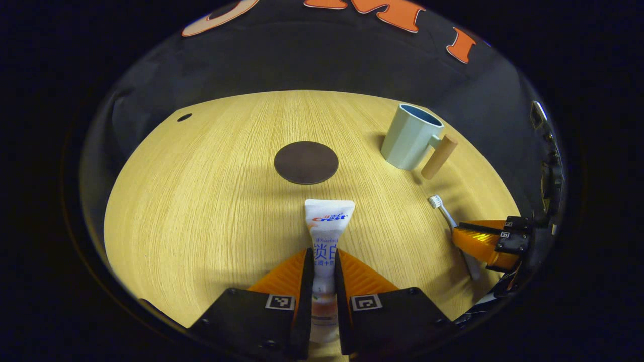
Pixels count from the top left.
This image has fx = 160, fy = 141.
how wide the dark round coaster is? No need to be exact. 0.09 m
